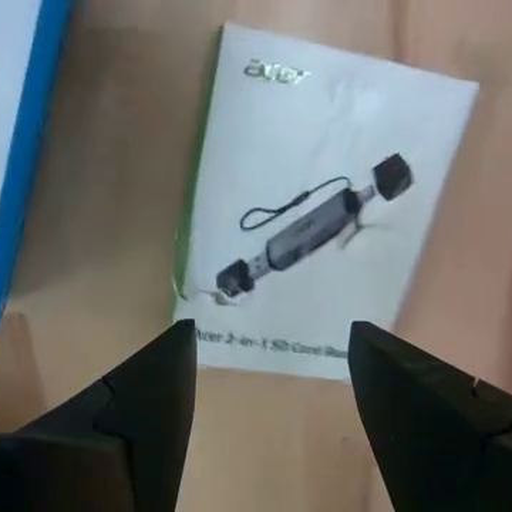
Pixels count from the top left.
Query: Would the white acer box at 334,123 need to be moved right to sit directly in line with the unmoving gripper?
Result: no
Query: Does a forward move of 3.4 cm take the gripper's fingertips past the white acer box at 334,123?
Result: no
